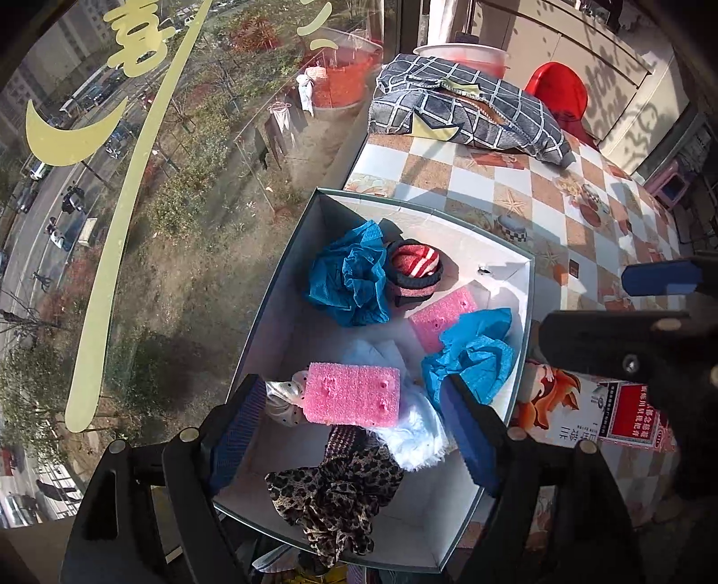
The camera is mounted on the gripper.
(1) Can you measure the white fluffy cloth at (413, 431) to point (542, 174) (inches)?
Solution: 17.5
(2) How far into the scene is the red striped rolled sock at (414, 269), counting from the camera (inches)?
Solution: 9.9
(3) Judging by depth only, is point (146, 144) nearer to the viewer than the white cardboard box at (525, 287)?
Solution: yes
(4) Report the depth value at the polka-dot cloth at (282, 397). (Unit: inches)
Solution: 7.8
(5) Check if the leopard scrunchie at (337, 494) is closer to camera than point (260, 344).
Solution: yes
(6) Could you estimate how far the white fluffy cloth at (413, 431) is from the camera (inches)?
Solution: 7.1
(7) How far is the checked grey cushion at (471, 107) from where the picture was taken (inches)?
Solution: 11.4
